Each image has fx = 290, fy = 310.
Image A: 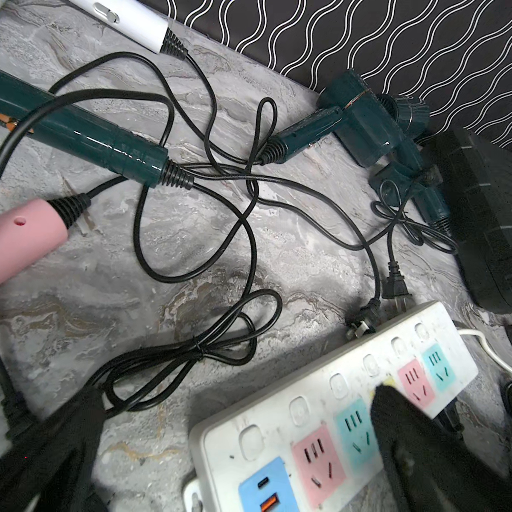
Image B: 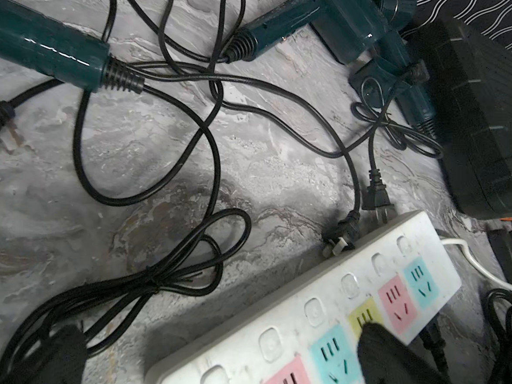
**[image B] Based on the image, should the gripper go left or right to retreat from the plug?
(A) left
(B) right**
A

